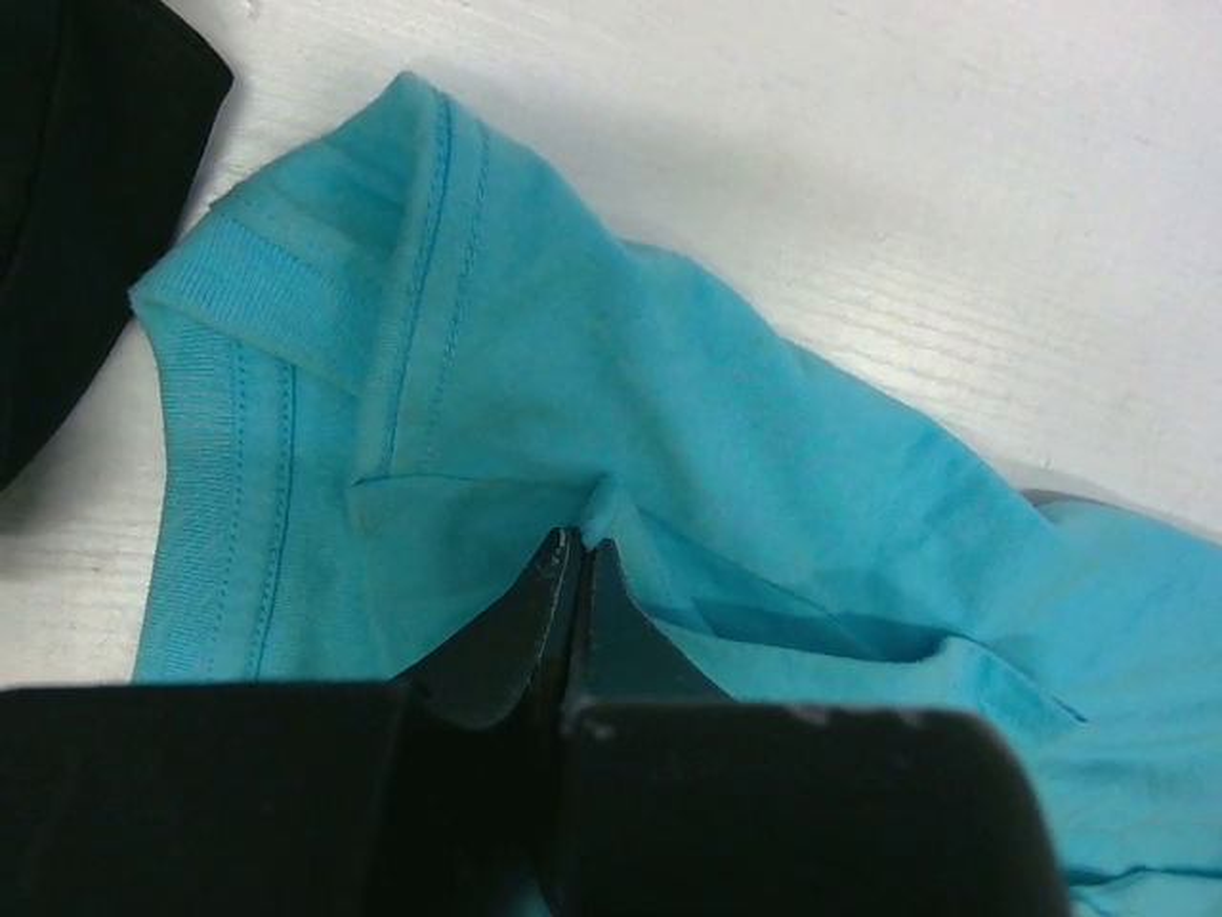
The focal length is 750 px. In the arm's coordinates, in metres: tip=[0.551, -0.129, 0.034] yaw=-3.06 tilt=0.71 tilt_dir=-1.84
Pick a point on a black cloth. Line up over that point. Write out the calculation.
Black cloth: at (111, 90)
Spot straight below the gripper: (568, 534)
Gap right in the image: about -0.070 m
Gap up in the image: about 0.078 m
Image right, in the arm's axes = (cos(yaw), sin(yaw)) = (cos(-3.06), sin(-3.06)) = (-0.997, -0.082)
Image up, in the arm's axes = (-sin(yaw), cos(yaw)) = (0.082, -0.997)
Move = gap right * image right + gap up * image up = -0.070 * (-0.997, -0.082) + 0.078 * (0.082, -0.997) = (0.076, -0.072) m
Goal = tip + move = (0.551, -0.129) + (0.076, -0.072) = (0.627, -0.201) m
Distance to move = sqrt(0.076^2 + (-0.072)^2) = 0.105 m
Lined up to begin with (within 0.02 m)? 0.105 >= 0.02, so no
